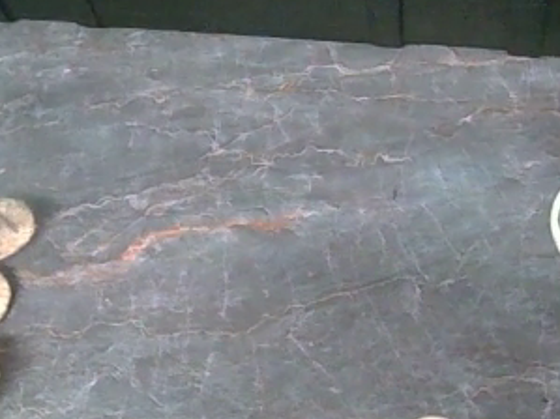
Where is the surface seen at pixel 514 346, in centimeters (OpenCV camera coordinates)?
(8.6, 5.0, 28.4)

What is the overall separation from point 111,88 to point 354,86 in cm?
13.5

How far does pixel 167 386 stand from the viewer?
0.962 ft

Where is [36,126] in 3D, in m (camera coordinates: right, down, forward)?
(-0.134, -0.045, 0.390)

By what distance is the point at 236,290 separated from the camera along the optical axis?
314 mm

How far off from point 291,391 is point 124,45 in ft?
0.761

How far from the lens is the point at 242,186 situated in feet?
1.135

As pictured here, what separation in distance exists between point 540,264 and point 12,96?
29.2 centimetres

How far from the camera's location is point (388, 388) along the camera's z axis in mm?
281

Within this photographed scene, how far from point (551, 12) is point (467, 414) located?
0.187 m

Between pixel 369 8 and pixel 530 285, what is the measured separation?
0.506 feet

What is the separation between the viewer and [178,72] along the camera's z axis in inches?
15.67

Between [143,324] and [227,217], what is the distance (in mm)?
61

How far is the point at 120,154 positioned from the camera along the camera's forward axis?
0.368 m

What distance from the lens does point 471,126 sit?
1.137 feet

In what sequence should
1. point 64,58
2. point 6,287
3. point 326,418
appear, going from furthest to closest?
point 64,58 > point 6,287 > point 326,418

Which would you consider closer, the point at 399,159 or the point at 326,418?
the point at 326,418

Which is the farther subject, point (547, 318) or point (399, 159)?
point (399, 159)

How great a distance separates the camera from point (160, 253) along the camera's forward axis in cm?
33.0

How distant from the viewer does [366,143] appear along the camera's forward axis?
13.76 inches

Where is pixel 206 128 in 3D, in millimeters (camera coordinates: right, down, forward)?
(-38, -42, 370)

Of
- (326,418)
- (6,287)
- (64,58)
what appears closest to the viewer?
(326,418)

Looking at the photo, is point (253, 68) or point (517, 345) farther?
point (253, 68)
